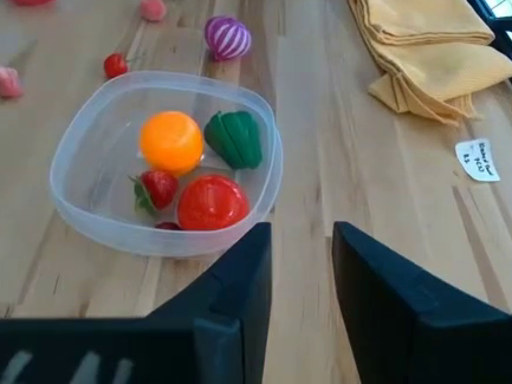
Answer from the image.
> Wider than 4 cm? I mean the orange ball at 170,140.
yes
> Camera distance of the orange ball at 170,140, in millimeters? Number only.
306
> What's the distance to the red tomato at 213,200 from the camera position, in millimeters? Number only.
287
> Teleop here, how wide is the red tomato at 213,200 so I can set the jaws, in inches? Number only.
2.1
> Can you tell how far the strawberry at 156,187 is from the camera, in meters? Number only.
0.303
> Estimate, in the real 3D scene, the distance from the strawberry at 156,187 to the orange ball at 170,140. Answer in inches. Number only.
1.5
